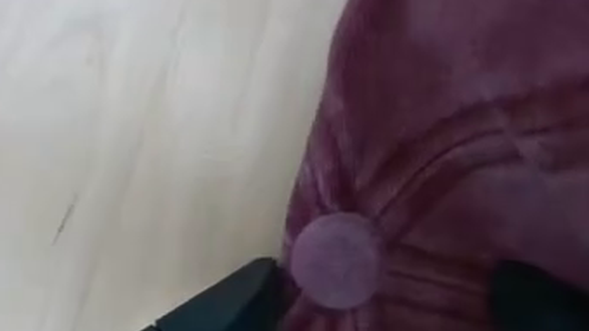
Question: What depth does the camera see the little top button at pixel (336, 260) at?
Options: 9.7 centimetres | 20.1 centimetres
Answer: 9.7 centimetres

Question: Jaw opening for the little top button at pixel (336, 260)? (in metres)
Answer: 0.016 metres

